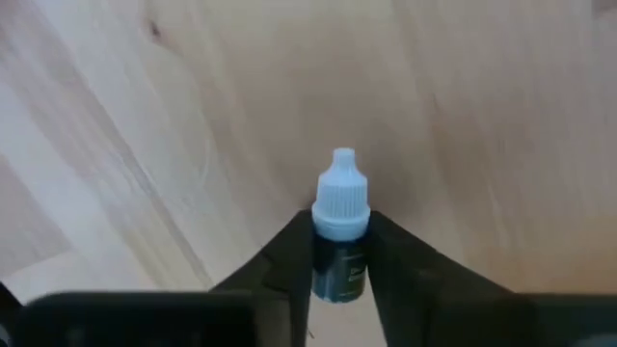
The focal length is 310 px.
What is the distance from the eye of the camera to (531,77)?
0.267 feet

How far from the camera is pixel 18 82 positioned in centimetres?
9.6

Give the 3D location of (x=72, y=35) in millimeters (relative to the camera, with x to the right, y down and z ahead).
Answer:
(-68, -40, 89)

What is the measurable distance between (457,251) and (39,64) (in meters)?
0.143

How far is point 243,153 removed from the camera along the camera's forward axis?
3.84 inches

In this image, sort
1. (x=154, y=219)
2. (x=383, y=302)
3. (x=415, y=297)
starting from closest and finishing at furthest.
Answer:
1. (x=415, y=297)
2. (x=383, y=302)
3. (x=154, y=219)

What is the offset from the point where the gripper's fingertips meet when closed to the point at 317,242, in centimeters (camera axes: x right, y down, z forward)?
(-0.8, 0.2, -1.8)

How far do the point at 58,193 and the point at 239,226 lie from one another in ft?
0.217

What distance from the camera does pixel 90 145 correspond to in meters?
0.102

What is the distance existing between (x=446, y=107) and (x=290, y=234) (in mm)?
55

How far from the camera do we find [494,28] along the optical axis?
7.8 centimetres

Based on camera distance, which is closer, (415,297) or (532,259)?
(415,297)

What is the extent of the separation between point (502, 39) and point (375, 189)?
5.2 centimetres

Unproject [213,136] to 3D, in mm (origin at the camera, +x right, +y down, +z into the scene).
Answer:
(-29, -11, 96)

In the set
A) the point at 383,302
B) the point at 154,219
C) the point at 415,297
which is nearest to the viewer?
the point at 415,297

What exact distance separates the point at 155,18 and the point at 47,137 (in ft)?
0.184

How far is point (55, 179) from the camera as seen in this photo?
10.8 centimetres

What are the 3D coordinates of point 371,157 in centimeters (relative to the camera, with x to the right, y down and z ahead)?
(1.9, -0.5, 9.4)

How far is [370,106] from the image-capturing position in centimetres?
8.8

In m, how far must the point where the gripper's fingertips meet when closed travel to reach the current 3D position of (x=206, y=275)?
0.053

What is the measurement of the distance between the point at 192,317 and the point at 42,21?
101mm

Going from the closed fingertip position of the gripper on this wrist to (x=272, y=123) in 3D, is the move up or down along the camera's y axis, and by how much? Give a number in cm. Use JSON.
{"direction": "up", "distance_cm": 3.3}

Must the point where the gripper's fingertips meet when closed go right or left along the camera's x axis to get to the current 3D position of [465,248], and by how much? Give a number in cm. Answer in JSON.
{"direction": "right", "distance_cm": 4.1}

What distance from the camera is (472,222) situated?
98 mm

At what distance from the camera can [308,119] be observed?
9.1 centimetres

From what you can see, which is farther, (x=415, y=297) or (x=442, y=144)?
(x=442, y=144)
